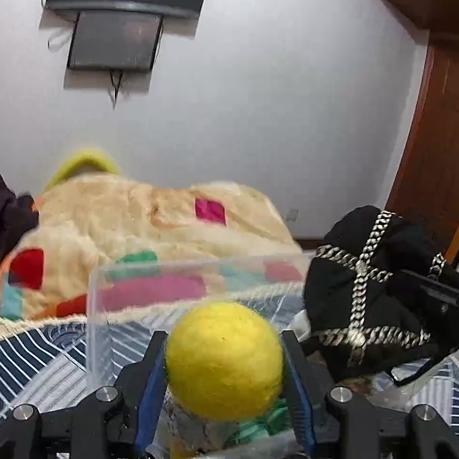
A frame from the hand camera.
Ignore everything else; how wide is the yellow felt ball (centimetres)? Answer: 4.3 cm
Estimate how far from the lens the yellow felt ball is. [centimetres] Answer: 9.3 cm
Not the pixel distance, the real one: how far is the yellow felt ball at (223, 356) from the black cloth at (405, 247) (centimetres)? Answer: 12.9 cm
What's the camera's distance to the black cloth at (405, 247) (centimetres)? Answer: 15.0 cm
